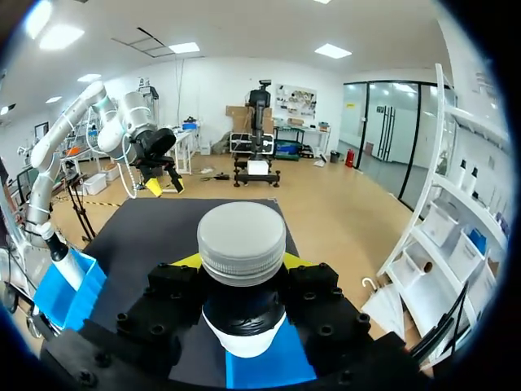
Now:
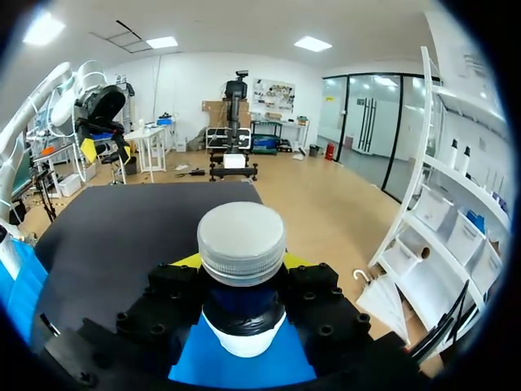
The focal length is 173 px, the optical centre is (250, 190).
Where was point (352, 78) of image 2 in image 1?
[371, 85]
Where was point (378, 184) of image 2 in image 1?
[395, 193]
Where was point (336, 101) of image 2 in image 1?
[357, 107]
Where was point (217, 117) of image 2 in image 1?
[241, 124]
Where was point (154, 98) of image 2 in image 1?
[178, 101]
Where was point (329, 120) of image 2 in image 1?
[350, 127]
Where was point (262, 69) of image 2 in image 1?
[284, 75]
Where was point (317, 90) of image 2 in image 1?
[338, 96]
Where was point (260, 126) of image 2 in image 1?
[283, 132]
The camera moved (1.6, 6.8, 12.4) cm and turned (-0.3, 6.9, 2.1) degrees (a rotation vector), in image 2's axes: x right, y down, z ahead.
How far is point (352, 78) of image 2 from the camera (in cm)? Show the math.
Match in image 1: (371, 85)
Lens distortion: too large to triangulate
Estimated depth ≈ 298.6 cm
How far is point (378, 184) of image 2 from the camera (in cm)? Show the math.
Match in image 1: (395, 193)
Lens distortion: too large to triangulate
Estimated depth ≈ 279.7 cm
